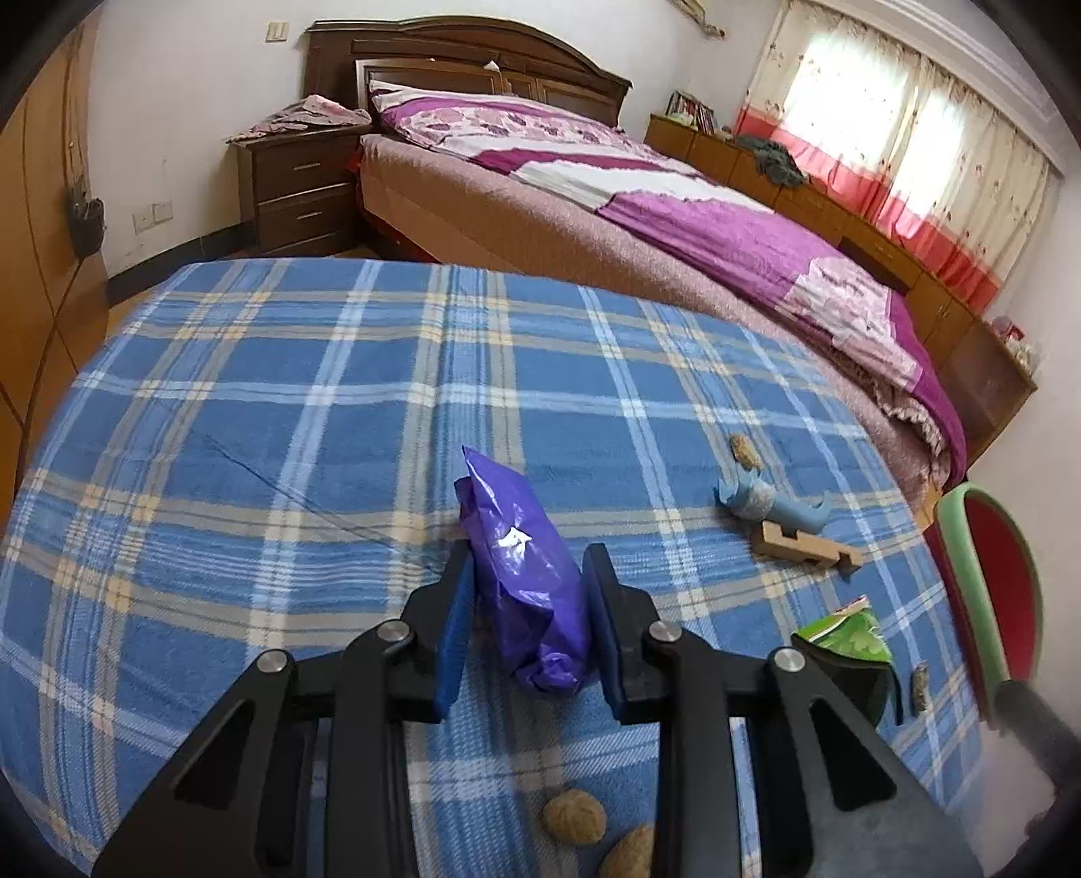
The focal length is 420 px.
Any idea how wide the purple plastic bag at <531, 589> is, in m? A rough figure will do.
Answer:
Something like 0.03 metres.
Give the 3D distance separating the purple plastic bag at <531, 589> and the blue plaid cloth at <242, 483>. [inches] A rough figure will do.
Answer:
About 5 inches.
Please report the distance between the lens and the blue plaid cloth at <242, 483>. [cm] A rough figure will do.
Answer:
13 centimetres, roughly.
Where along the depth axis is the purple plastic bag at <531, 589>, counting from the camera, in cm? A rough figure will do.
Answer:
Depth: 10 centimetres.
